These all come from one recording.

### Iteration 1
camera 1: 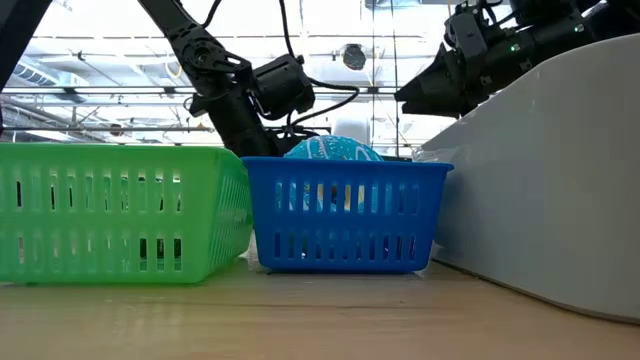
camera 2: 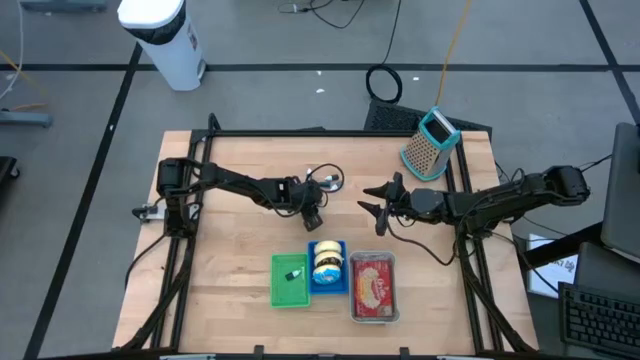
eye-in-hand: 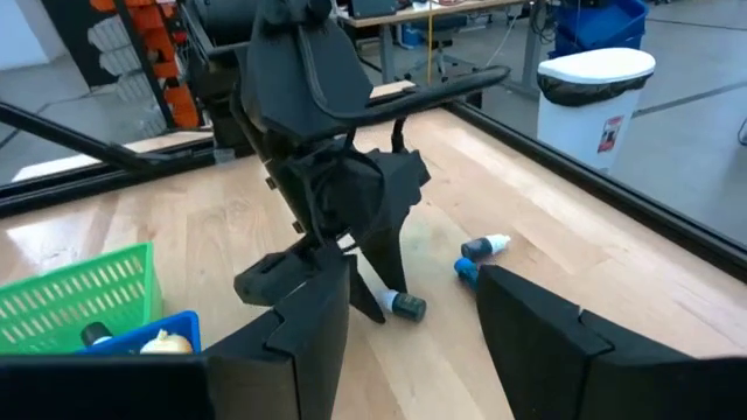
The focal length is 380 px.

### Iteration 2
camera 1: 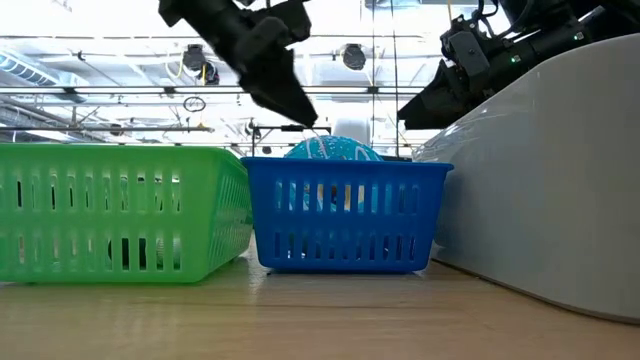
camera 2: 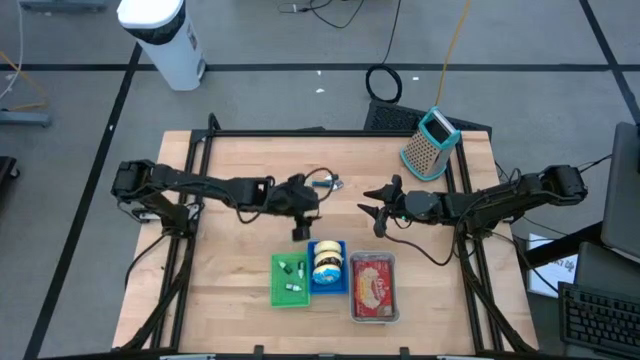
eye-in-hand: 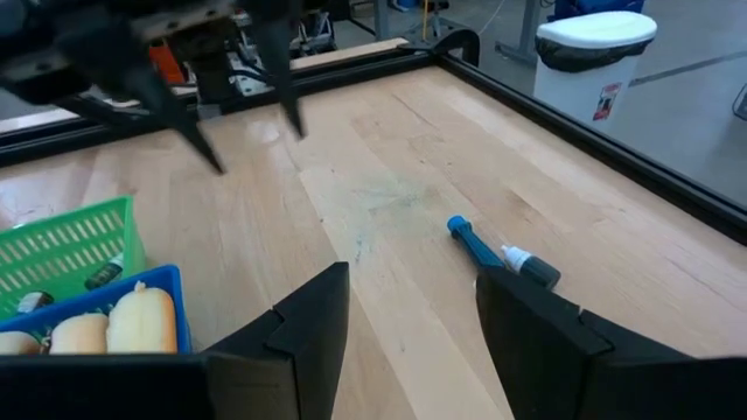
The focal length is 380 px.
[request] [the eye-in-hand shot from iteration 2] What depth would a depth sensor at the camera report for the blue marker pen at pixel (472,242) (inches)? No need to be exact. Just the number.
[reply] 12
